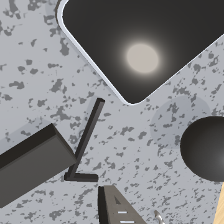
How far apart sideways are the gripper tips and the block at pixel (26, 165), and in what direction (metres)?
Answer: 0.017 metres to the left.
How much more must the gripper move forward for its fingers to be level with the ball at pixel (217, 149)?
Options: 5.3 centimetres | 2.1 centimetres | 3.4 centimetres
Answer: 5.3 centimetres
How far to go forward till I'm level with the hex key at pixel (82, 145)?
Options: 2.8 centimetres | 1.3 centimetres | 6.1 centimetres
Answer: 6.1 centimetres
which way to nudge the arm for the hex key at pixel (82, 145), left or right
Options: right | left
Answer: right
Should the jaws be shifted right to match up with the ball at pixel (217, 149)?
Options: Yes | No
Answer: Yes
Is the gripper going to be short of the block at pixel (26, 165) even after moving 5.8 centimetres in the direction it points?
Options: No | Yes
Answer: No
